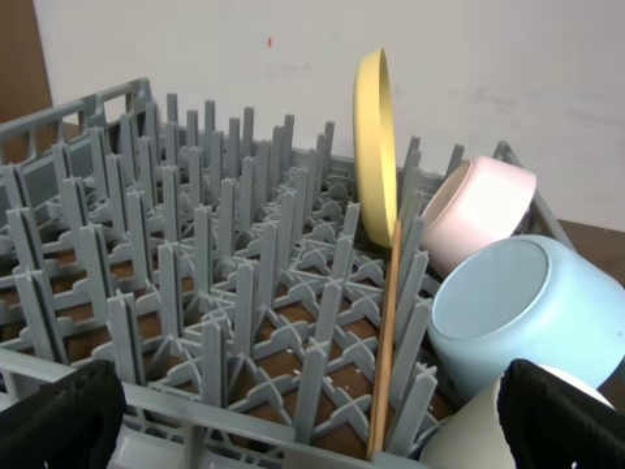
(1) Which one is deeper in the image, the spot at (339, 48) or the spot at (142, 206)?
Solution: the spot at (339, 48)
(2) Which sits further from the lens, the spot at (479, 344) or the spot at (287, 338)?
Solution: the spot at (287, 338)
(3) what is distance of the spot at (1, 42) to the camera
Solution: ~55.4 cm
(4) Could you estimate how far the spot at (582, 245) is from the camera?
Solution: ~52.8 cm
(5) How far off is the spot at (550, 142) from whoever took this picture?
Solution: ~54.2 cm
(6) For the log: distance between the spot at (339, 48) and the spot at (479, 344)?
Solution: ~42.6 cm
